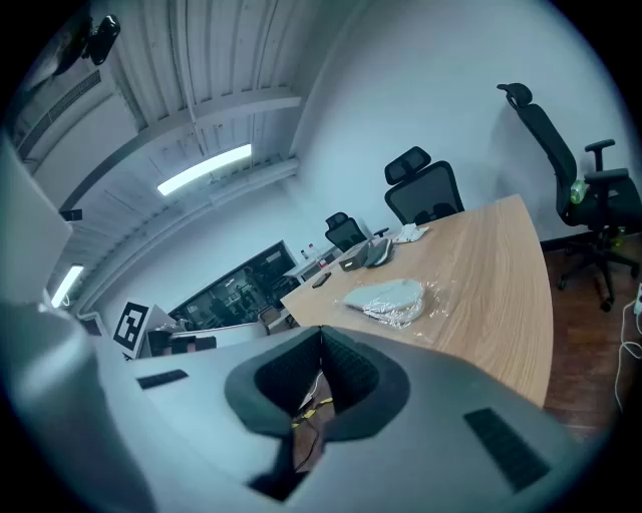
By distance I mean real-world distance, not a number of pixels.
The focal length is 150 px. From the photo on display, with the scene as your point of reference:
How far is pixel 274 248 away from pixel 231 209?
1192mm

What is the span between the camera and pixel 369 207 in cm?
196.2

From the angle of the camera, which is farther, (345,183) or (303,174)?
(303,174)

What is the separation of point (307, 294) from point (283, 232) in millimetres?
2397

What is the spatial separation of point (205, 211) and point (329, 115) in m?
2.383

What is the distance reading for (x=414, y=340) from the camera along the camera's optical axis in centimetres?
21.8

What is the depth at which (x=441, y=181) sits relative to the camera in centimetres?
82.0

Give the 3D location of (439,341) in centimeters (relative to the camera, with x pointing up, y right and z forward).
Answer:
(-13.7, 18.7, 18.4)

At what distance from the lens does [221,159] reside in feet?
4.706

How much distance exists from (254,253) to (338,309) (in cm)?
268.0

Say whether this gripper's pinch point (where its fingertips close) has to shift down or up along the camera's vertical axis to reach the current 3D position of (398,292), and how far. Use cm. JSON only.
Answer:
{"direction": "down", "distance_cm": 3.4}

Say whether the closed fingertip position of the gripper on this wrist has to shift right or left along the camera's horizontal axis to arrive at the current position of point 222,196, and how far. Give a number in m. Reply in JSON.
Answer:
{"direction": "left", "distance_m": 1.597}

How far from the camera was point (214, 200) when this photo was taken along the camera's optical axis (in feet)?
6.805

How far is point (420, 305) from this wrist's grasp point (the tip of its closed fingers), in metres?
0.267

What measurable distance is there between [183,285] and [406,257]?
3.397 meters

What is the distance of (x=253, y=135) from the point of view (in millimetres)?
1959

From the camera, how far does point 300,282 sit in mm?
2060

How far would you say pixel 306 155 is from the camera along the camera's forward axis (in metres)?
2.328

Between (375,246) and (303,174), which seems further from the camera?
(303,174)

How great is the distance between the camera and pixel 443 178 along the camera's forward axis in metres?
0.805

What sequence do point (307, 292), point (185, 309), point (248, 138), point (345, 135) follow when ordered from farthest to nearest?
point (185, 309)
point (248, 138)
point (345, 135)
point (307, 292)

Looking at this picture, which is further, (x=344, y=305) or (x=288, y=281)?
(x=288, y=281)

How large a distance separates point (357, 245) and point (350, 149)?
1.463 m

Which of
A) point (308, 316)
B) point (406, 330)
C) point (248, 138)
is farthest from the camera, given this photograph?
point (248, 138)

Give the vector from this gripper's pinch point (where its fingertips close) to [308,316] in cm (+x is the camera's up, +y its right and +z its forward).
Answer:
(-18.7, -4.2, 45.7)

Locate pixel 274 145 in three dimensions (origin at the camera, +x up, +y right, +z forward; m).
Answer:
(2.079, -0.894, 2.473)

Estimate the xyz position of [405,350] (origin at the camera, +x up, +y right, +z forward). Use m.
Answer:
(-0.050, 0.044, 0.066)
